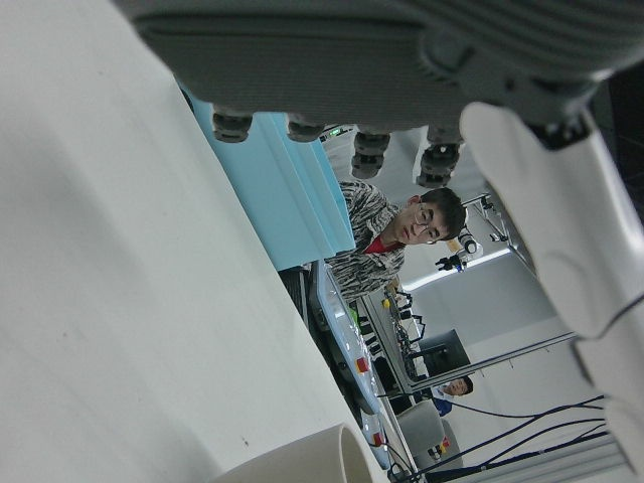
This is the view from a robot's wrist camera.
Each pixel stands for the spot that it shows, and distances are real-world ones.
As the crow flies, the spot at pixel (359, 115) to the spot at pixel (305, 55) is 1.9 cm.
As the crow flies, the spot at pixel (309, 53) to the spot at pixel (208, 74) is 2.0 cm.
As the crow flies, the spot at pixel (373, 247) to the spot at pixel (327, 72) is 173.7 cm.
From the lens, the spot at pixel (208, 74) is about 8.7 cm away.
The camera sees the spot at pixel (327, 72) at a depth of 8.4 cm.
